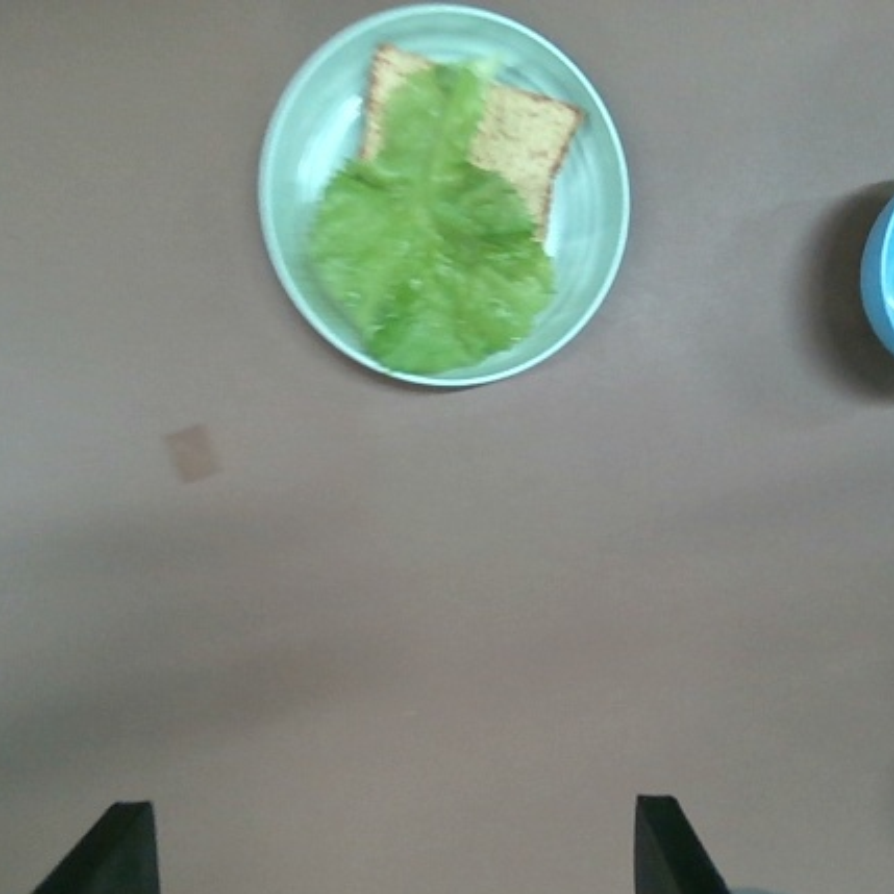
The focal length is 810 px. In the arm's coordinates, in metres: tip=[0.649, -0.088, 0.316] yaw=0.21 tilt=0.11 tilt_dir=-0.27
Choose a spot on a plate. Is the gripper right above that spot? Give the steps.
Plate: at (292, 207)
Where the gripper would land: (378, 540)
Error right in the image ~ -0.040 m
Error up in the image ~ 0.186 m
Image right, in the arm's axes = (cos(yaw), sin(yaw)) = (cos(0.21), sin(0.21)) = (0.978, 0.208)
Image up, in the arm's axes = (-sin(yaw), cos(yaw)) = (-0.208, 0.978)
Move = error right * image right + error up * image up = -0.040 * (0.978, 0.208) + 0.186 * (-0.208, 0.978) = (-0.078, 0.174) m
Target = tip + move = (0.649, -0.088) + (-0.078, 0.174) = (0.571, 0.086) m
Distance to move = sqrt((-0.078)**2 + 0.174**2) = 0.191 m
Lined up (within 0.02 m)? 0.191 >= 0.02, so no
